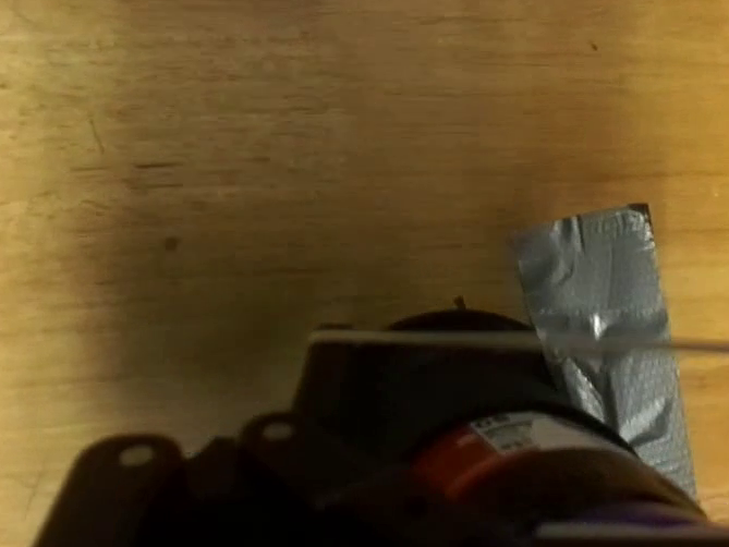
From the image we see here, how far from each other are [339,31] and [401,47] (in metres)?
0.020

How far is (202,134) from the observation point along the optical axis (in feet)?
0.792

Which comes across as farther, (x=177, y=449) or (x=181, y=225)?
(x=181, y=225)

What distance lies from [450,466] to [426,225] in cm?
11.0

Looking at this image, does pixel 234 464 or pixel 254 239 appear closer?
pixel 234 464

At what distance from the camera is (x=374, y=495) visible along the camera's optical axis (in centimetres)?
9.4

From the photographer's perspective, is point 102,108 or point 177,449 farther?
point 102,108

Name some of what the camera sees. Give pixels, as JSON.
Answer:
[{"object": "rubber band", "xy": [716, 348]}]

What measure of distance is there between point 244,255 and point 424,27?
9.0cm

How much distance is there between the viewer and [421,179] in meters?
0.251

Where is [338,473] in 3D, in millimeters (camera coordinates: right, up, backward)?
(-3, -26, -105)

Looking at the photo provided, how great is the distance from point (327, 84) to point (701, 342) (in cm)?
15.2

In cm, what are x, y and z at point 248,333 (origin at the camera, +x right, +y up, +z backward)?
(-3.5, -1.8, -25.0)

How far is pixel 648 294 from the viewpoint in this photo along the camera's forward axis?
263 millimetres

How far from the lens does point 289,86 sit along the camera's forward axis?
24.3cm

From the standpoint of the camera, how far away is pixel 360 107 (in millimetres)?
246

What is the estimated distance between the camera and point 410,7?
0.801 feet

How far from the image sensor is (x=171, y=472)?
10.8 cm
